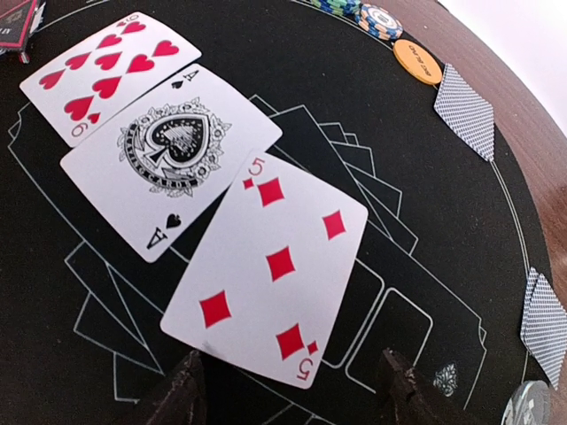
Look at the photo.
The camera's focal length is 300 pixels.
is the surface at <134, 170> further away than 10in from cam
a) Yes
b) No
b
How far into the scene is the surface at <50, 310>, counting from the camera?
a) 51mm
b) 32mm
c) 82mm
c
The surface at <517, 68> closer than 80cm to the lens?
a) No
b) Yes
b
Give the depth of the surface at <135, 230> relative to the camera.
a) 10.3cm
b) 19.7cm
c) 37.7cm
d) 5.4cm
a
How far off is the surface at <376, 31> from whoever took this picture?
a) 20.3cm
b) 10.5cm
a
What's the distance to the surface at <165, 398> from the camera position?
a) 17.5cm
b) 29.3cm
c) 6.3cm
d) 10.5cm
c
